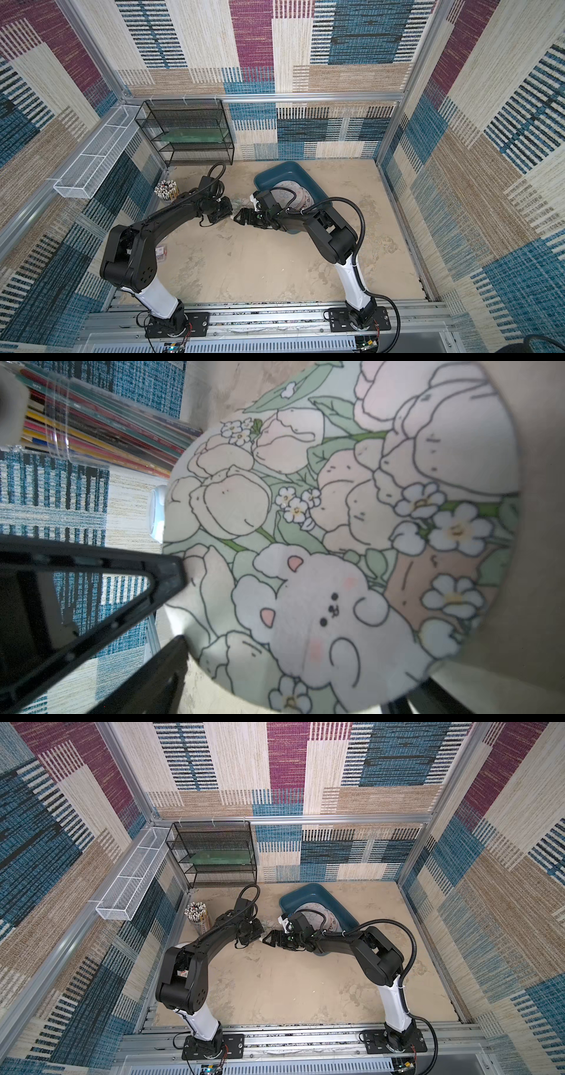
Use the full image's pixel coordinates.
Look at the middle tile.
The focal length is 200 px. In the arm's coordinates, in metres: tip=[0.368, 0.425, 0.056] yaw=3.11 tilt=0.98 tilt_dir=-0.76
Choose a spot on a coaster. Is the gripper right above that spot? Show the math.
Coaster: pixel (335, 545)
Where the gripper would land: (280, 649)
Error right in the image ≈ 0.024 m
Error up in the image ≈ 0.046 m
Image right, in the arm's axes = (cos(yaw), sin(yaw)) = (cos(3.11), sin(3.11)) = (-1.000, 0.032)
Image up, in the arm's axes = (-sin(yaw), cos(yaw)) = (-0.032, -1.000)
Move = error right × image right + error up × image up = 0.024 × (-1.000, 0.032) + 0.046 × (-0.032, -1.000) = (-0.025, -0.045) m
New position = tip + move = (0.368, 0.425) + (-0.025, -0.045) = (0.343, 0.380) m
Length of the move = √((-0.025)² + (-0.045)²) = 0.051 m
Lined up (within 0.02 m)? 0.051 ≥ 0.02, so no
